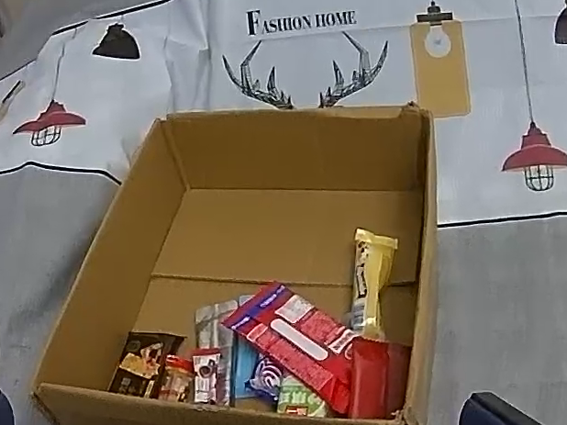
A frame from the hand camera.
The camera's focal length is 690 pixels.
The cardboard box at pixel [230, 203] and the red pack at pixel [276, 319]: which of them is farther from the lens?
the cardboard box
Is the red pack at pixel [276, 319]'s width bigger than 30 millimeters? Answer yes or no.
yes
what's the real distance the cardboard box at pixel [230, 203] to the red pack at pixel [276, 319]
199 millimeters
